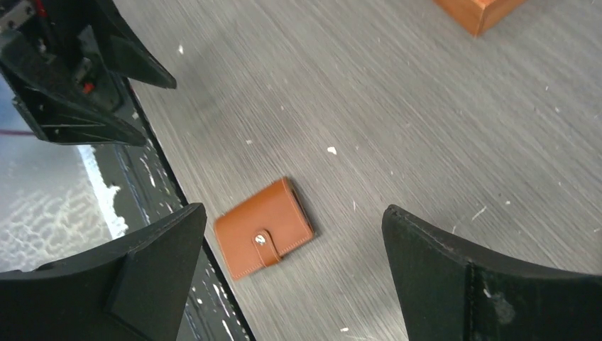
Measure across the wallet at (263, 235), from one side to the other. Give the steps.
Actual size ≈ 7.7 cm
Edges: (246, 200), (277, 262)
Apparent size = sqrt((277 - 246)^2 + (262 - 200)^2) = 69 px
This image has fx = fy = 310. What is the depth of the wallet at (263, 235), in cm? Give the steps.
Distance from the camera = focal length * actual size / apparent size = 310 * 7.7 / 69 = 34.6 cm
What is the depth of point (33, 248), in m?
0.498
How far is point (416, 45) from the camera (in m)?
0.316
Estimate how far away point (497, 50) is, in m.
0.287
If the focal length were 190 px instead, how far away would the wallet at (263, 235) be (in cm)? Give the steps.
Distance from the camera = focal length * actual size / apparent size = 190 * 7.7 / 69 = 21.2 cm
